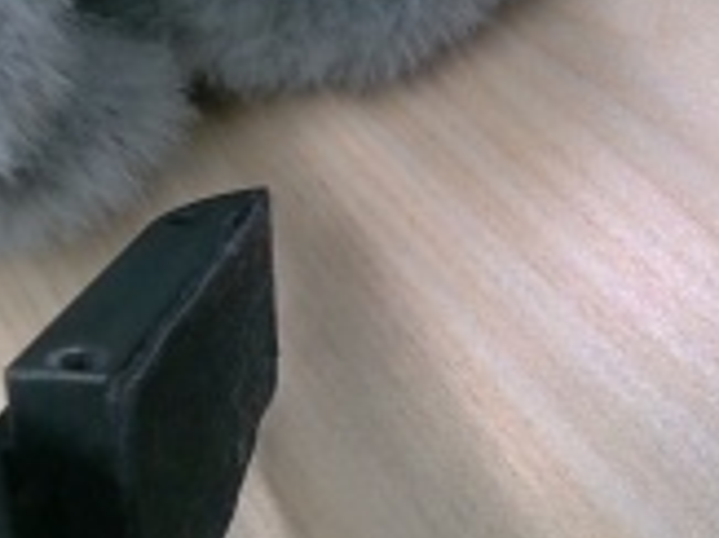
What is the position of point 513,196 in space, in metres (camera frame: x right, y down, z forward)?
(0.020, -0.009, 0.121)

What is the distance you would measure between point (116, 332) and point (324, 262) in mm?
52

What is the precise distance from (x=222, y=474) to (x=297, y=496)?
1.16 inches

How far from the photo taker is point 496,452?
0.357 feet

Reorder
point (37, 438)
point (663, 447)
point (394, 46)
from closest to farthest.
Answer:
point (37, 438), point (663, 447), point (394, 46)

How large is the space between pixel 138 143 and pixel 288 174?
0.019 meters

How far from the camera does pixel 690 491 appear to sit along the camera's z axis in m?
0.104

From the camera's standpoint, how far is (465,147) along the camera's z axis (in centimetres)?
12.5

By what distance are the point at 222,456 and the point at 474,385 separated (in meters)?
0.038

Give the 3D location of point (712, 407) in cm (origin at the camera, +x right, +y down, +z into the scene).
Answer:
(4.0, 1.6, 10.7)

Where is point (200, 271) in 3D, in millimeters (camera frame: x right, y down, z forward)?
(-12, 0, 79)

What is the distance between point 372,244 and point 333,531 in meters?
0.034

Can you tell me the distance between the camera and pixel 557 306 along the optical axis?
0.114m

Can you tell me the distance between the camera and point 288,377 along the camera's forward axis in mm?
116

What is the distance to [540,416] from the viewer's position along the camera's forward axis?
0.110 metres

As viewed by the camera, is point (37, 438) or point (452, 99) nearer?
point (37, 438)

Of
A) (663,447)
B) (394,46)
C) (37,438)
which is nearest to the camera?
(37,438)

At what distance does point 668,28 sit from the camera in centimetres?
12.7

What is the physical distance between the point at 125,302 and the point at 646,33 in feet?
0.279

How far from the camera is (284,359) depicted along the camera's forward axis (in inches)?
4.62

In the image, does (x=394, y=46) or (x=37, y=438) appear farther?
(x=394, y=46)

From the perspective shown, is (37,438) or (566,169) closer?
(37,438)

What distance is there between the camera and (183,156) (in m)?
0.131
